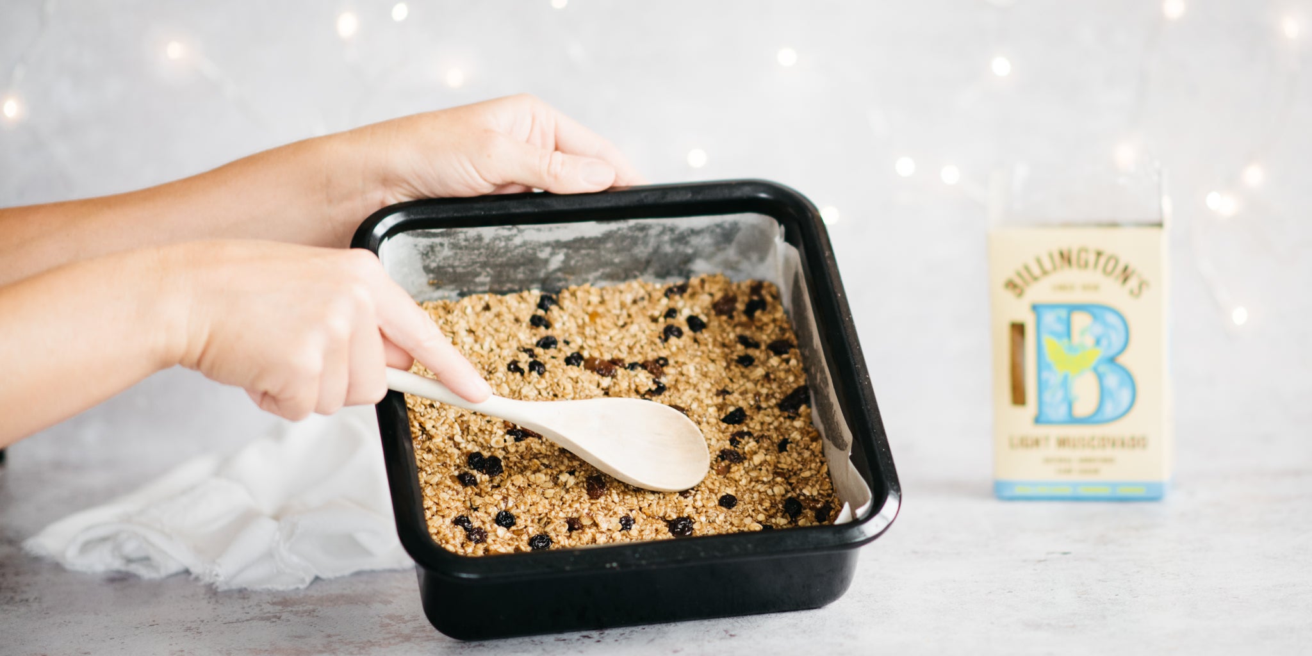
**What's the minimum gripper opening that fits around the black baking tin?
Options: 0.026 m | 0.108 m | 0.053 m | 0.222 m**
0.222 m

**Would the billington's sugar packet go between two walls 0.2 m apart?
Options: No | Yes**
Yes

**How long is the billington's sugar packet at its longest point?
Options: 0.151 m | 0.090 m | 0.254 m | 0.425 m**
0.151 m

